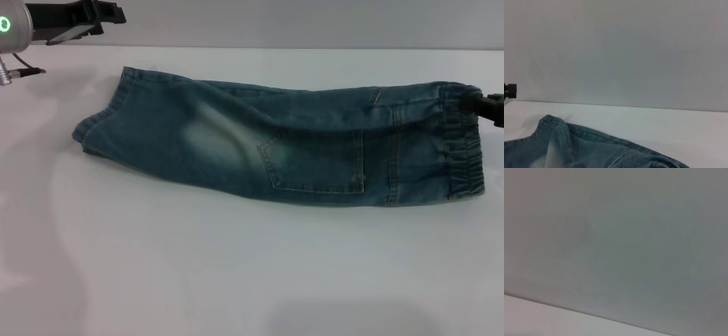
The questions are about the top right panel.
**Question:** Roughly how far is the point at (673, 49) from the denim at (574, 148) in the actual scene?
Options: 17.2 centimeters | 27.3 centimeters | 10.8 centimeters | 6.8 centimeters
**Answer:** 27.3 centimeters

**Question:** Camera-to-point at (659, 88) range?
Options: 16.8 centimeters | 26.7 centimeters | 42.4 centimeters
**Answer:** 42.4 centimeters

**Question:** Compare the depth of the point at (537, 130) and the denim at (574, 148). Which is farther?
Options: the denim at (574, 148) | the point at (537, 130)
**Answer:** the point at (537, 130)

